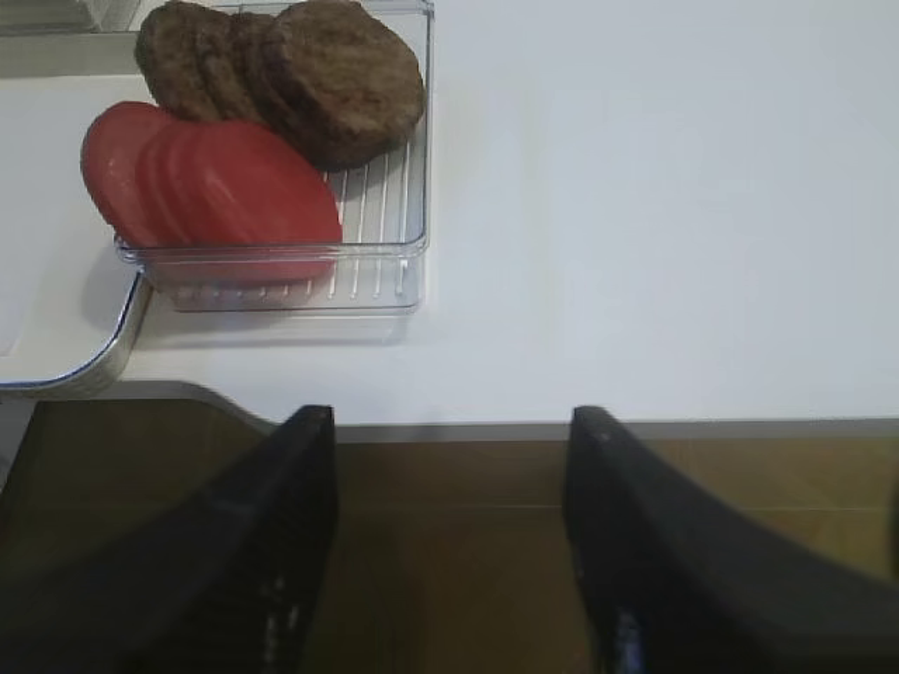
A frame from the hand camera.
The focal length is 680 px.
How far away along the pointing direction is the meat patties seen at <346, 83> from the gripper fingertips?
10.7 inches
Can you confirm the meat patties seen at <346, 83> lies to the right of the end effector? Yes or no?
no
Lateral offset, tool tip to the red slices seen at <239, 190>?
left by 3.6 inches
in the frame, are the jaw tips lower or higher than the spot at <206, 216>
lower
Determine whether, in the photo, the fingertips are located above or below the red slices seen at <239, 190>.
below
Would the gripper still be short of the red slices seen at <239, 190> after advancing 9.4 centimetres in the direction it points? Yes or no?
yes
